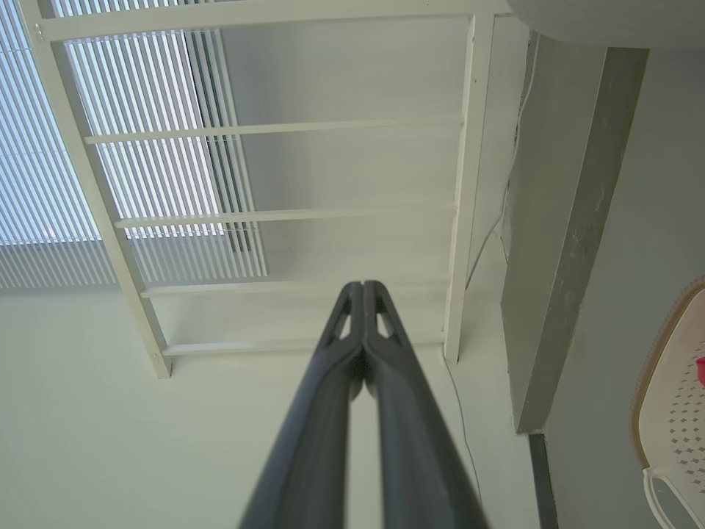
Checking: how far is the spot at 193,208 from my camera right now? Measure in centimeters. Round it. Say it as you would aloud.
Ninety-four centimetres
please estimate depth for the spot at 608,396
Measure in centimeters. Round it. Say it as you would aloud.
Seventy-two centimetres
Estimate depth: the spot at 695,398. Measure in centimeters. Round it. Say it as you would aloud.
Forty-three centimetres
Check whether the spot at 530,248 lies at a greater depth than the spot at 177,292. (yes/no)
No
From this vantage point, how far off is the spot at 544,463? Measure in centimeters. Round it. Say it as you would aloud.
Ninety-eight centimetres
